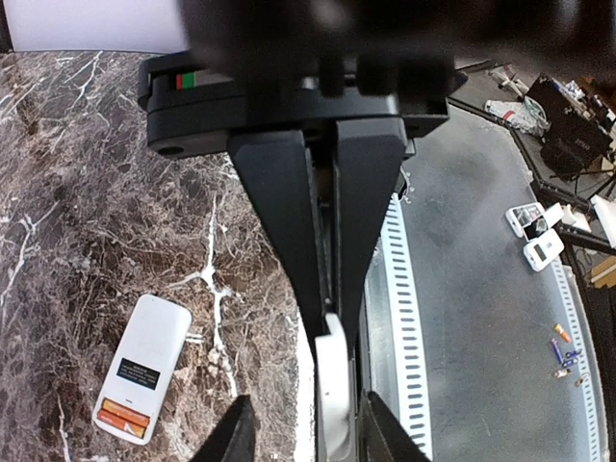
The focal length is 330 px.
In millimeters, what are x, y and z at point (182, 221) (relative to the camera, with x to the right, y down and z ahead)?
(-130, -11, 349)

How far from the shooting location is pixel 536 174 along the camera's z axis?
61.1cm

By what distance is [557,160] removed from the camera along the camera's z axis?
2443 millimetres

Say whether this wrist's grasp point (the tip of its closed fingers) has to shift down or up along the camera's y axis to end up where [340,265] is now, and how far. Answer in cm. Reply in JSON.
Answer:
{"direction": "up", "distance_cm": 4.5}

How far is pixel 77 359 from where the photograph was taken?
0.797ft

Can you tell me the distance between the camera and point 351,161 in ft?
0.274

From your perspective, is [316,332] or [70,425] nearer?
[316,332]

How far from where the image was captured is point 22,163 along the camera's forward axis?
32.7cm

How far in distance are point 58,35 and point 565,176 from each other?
3.711 m

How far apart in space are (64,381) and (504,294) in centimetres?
54.8

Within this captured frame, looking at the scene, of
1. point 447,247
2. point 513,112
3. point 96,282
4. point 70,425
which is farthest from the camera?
point 513,112

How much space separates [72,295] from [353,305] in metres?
0.302

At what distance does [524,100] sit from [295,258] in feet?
12.201

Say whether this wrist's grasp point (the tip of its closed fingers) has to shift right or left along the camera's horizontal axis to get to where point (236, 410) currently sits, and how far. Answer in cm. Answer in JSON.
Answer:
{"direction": "left", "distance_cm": 2.0}

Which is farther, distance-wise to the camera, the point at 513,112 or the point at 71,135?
the point at 513,112

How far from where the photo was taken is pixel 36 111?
37.6 centimetres

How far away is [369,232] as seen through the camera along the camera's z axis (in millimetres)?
91

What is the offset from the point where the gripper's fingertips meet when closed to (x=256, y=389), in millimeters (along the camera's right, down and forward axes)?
(-42, 90, 186)

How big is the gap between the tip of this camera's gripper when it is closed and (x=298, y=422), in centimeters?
21.5

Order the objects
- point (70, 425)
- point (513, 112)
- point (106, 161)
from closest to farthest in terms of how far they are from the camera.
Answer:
point (70, 425)
point (106, 161)
point (513, 112)

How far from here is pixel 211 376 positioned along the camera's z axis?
0.274 m

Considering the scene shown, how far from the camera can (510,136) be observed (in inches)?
27.31

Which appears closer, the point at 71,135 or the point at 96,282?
the point at 96,282

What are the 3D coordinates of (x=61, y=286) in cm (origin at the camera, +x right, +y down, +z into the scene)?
(-24.3, 5.5, 27.2)

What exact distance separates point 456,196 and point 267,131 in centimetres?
48.8

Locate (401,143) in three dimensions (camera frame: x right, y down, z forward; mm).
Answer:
(27, -23, 83)

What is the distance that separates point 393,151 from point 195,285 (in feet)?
0.906
